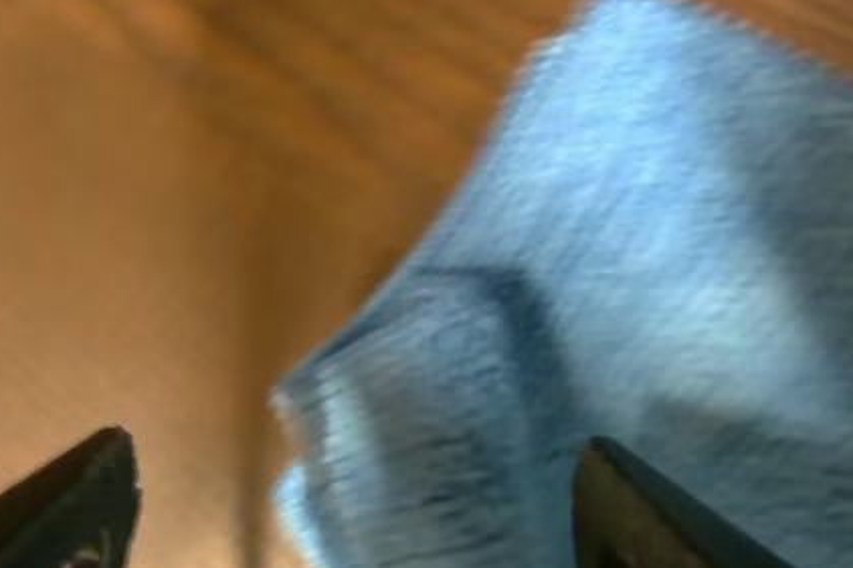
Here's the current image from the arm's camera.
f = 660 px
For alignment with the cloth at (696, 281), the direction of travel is right.
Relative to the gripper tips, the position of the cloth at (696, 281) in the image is higher.
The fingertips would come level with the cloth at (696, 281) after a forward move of 0.049 metres.
